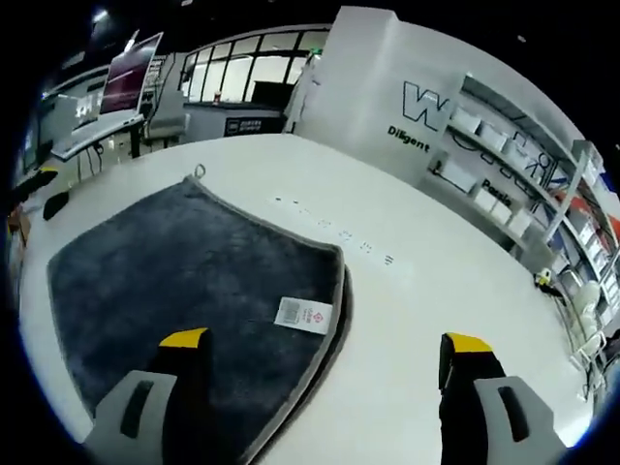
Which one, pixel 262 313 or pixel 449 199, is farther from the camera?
pixel 449 199

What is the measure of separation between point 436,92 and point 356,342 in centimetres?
262.5

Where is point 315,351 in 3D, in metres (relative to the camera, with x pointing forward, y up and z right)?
(0.167, -0.099, -0.005)

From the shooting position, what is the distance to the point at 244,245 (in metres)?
0.244

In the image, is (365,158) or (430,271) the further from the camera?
(365,158)

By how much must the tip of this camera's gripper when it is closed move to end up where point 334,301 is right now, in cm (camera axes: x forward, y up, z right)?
(6.4, -0.3, 0.2)

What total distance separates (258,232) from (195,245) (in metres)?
0.086

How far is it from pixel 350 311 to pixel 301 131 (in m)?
2.681

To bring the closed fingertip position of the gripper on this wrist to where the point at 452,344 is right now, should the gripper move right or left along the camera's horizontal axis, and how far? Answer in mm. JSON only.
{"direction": "right", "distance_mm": 54}

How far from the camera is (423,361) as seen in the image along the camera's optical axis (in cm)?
18.7

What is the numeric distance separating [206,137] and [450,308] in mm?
2519

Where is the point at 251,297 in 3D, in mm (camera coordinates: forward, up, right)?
(193, -57, -70)

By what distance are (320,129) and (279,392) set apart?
2672 mm

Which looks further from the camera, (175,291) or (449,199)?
(449,199)

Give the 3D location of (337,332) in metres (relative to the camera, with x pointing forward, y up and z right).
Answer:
(0.177, -0.085, 0.015)

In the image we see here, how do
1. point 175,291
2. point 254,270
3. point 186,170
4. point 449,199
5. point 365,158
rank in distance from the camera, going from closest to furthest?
point 175,291, point 254,270, point 186,170, point 449,199, point 365,158

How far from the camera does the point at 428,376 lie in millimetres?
171

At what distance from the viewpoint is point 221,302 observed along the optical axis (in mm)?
178

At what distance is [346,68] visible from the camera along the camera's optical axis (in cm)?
180.7

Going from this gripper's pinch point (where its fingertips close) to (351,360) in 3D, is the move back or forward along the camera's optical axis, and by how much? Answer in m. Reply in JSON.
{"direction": "forward", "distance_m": 0.047}

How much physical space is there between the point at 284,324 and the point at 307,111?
8.811 feet

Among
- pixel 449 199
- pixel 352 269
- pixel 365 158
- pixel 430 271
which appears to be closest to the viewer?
pixel 352 269

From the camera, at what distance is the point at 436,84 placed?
1.547 metres

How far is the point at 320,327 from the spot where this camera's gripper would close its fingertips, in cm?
6.0

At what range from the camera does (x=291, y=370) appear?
0.484 feet

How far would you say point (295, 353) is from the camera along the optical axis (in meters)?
0.162

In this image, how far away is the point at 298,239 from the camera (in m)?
0.256
